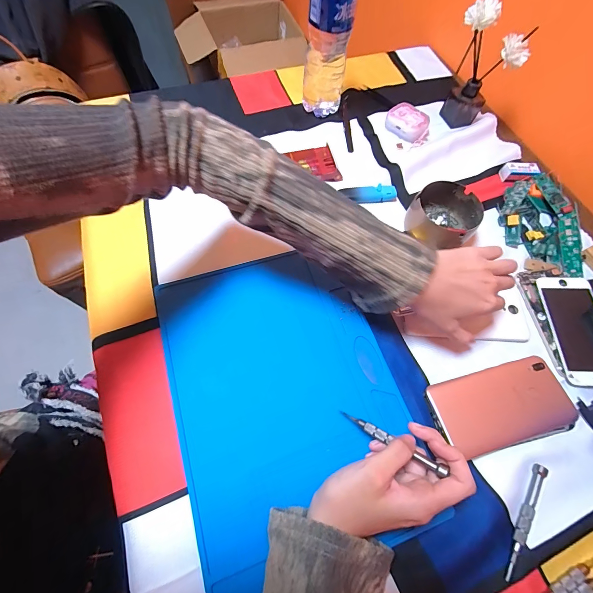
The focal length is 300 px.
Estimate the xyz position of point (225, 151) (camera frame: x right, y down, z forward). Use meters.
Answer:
(-0.056, -0.115, 0.239)

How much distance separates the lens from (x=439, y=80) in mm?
582

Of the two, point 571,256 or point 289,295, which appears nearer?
point 289,295

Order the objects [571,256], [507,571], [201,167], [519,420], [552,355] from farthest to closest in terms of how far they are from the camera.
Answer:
1. [571,256]
2. [552,355]
3. [519,420]
4. [507,571]
5. [201,167]

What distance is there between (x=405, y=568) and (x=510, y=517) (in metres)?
0.112

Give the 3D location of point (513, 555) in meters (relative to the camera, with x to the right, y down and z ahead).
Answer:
(0.194, 0.232, 0.269)

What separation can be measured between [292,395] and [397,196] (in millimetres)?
317

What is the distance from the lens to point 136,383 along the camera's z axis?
1.042 ft

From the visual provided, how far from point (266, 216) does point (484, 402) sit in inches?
11.67

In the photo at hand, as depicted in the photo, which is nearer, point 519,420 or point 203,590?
point 203,590

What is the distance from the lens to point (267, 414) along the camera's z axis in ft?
1.059

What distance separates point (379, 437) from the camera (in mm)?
274

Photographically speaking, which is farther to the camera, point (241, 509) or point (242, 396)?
point (242, 396)

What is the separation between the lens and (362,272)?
0.268 meters

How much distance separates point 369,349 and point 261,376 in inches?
5.03

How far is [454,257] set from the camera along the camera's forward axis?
0.922 ft

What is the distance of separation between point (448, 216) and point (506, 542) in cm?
37.4

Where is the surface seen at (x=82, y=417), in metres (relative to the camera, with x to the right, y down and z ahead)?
(-0.283, 0.161, 0.397)

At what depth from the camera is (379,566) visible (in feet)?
0.778

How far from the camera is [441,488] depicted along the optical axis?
22.4 cm

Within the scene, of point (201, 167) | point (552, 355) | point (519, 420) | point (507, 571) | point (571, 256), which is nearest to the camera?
point (201, 167)

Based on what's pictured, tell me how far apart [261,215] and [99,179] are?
0.384ft

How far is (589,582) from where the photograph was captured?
263 millimetres
